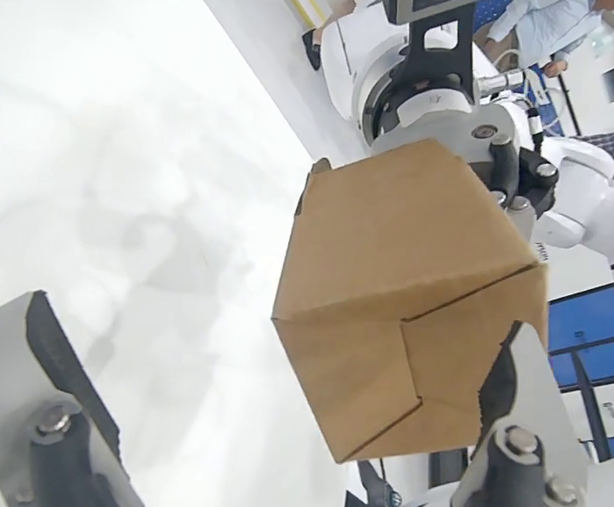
| the point at 260,90 z distance from camera | 643 millimetres |
| the point at 471,75 or the point at 94,154 in front | the point at 471,75 |
| extra depth of the point at 88,213 over the point at 379,83 | 63 millimetres |
| camera range to the point at 124,37 | 439 millimetres |
| the point at 17,9 camera distance | 343 millimetres |
